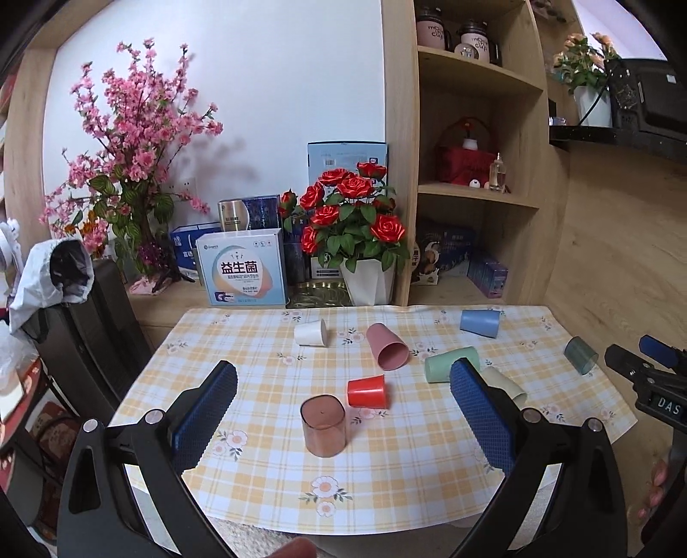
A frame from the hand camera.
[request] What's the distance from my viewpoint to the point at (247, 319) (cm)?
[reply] 71.4cm
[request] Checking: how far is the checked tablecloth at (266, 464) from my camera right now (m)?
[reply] 0.338m
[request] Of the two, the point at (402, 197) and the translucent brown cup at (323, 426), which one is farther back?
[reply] the point at (402, 197)
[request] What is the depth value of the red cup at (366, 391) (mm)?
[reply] 425mm
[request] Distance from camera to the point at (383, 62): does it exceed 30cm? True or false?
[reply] true
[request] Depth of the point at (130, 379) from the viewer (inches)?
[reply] 24.6in
